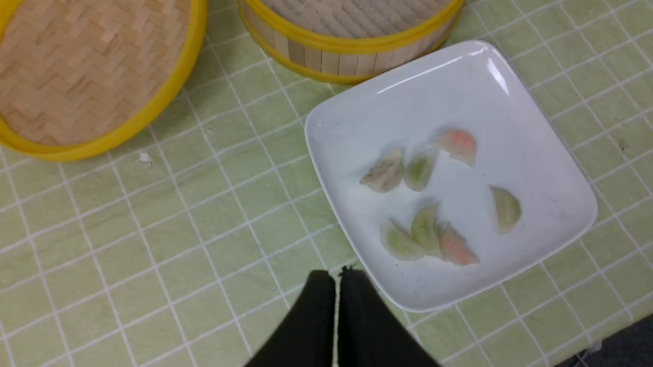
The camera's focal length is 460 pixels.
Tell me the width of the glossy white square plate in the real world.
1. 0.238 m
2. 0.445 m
1. 0.238 m
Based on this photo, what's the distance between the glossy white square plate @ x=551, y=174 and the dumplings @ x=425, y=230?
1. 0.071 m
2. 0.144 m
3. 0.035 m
2. 0.144 m
